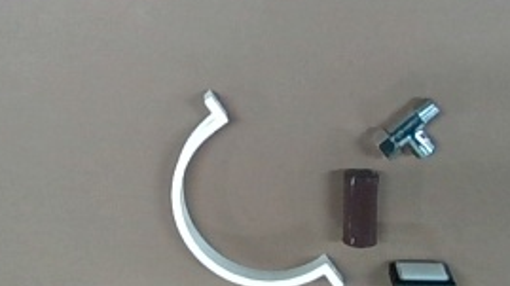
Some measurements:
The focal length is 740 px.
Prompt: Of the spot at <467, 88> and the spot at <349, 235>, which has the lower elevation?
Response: The spot at <467, 88>

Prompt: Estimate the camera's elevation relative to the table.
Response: 61.9 centimetres

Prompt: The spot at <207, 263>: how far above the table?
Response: 2.0 centimetres

